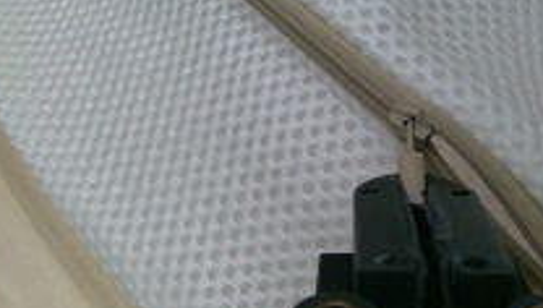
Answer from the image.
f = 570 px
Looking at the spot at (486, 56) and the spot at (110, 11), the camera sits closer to the spot at (486, 56).
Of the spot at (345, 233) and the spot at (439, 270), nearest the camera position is the spot at (439, 270).
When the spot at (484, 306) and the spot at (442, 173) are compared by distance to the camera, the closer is the spot at (484, 306).
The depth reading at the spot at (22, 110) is 0.179 m.
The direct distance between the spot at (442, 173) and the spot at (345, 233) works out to 0.024 m.
